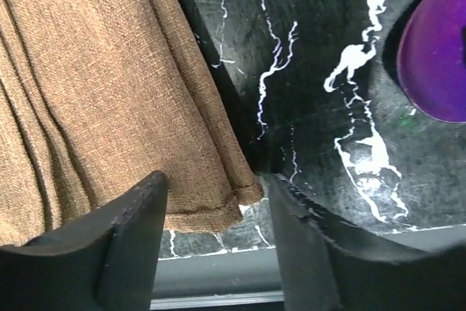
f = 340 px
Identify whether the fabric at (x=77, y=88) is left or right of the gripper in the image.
left
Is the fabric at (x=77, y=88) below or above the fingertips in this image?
above
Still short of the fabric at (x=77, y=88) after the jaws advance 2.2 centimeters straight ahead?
yes
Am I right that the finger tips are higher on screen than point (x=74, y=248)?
yes
